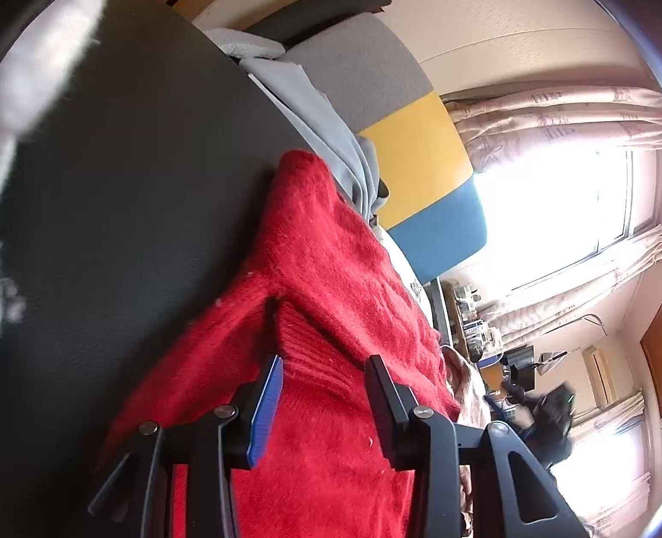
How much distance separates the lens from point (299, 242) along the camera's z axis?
0.164 meters

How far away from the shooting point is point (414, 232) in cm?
102.6

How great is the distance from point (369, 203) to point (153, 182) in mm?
713

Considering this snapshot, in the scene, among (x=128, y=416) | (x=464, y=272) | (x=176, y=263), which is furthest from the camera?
(x=464, y=272)

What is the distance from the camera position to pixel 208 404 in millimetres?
94

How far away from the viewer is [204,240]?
14.2 centimetres

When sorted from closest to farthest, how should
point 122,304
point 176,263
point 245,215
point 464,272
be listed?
1. point 122,304
2. point 176,263
3. point 245,215
4. point 464,272

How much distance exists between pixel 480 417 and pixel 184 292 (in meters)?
0.680

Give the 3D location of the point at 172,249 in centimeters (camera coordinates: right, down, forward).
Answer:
(-8.3, -1.1, 12.0)

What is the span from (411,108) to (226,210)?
855mm

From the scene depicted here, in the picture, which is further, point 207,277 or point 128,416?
point 207,277

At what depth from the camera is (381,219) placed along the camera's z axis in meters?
0.983

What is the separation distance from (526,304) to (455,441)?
1.982 m

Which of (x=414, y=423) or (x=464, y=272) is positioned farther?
(x=464, y=272)

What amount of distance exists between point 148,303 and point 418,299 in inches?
36.31

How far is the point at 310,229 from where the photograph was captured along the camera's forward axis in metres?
0.178

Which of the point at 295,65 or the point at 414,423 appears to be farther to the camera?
the point at 295,65

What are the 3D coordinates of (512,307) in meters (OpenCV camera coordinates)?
(1.307, 0.246, 1.557)

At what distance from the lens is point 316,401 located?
0.482 feet

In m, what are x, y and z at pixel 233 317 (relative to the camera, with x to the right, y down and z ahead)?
(-0.046, 0.023, 0.117)

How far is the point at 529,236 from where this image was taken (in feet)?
4.472

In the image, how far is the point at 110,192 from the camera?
0.309 ft

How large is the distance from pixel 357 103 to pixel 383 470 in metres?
0.907
